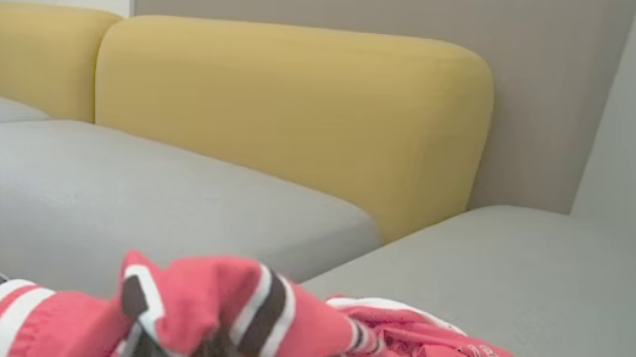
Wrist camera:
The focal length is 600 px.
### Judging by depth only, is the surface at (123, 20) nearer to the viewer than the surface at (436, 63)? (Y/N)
N

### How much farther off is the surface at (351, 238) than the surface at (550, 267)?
About 0.19 m

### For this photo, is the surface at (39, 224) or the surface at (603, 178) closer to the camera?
The surface at (39, 224)

